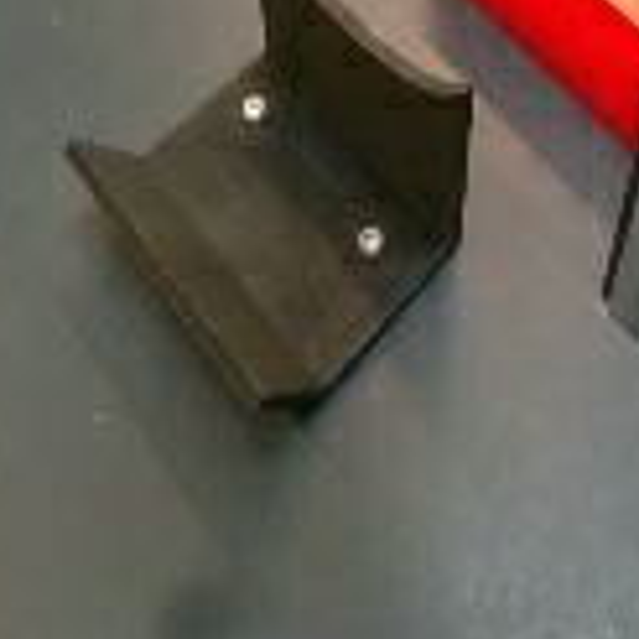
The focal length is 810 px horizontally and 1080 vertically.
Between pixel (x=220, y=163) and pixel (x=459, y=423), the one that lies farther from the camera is pixel (x=220, y=163).
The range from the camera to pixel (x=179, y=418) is 32 cm.
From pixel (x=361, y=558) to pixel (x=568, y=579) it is 7 cm.
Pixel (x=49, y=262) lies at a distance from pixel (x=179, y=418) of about 8 cm.
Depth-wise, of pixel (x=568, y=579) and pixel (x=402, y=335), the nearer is pixel (x=568, y=579).
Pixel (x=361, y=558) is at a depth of 29 cm.
